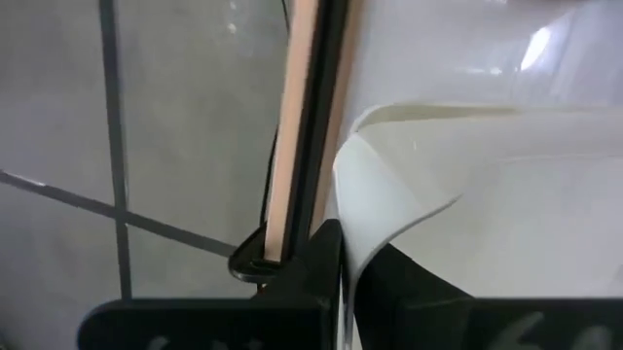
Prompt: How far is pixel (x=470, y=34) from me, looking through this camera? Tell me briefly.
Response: Looking through the camera, pixel (x=470, y=34) is about 21.5 centimeters away.

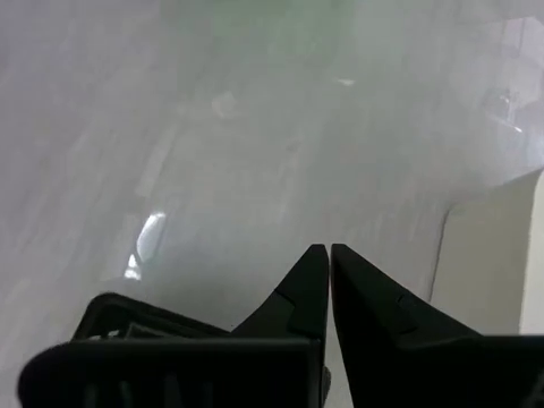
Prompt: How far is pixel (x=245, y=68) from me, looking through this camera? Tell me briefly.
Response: Looking through the camera, pixel (x=245, y=68) is about 24.7 centimeters away.

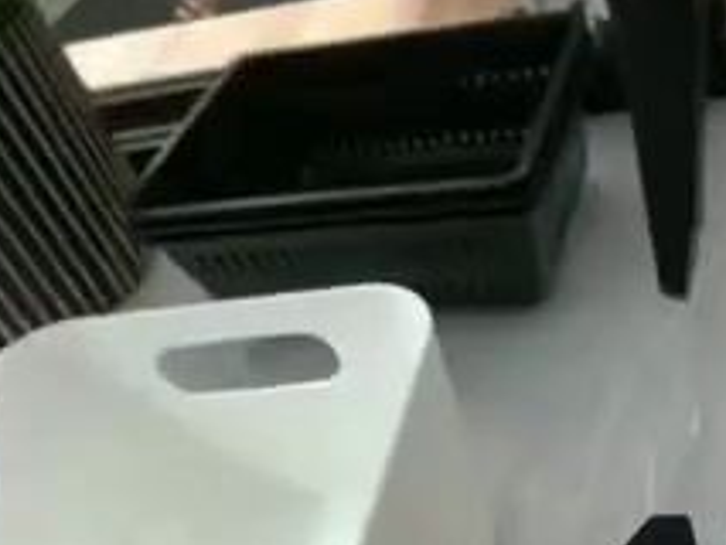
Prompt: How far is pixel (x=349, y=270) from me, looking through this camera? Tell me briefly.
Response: Looking through the camera, pixel (x=349, y=270) is about 40.1 centimeters away.

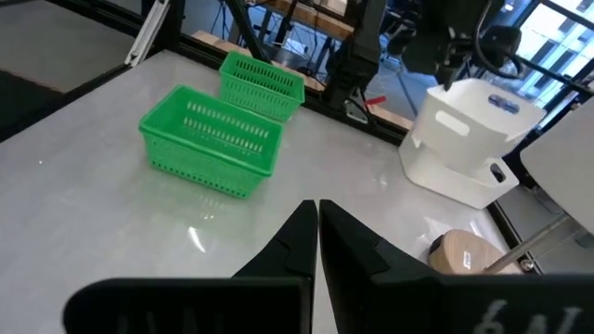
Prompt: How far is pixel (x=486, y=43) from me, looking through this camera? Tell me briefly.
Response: Looking through the camera, pixel (x=486, y=43) is about 41.0 centimeters away.

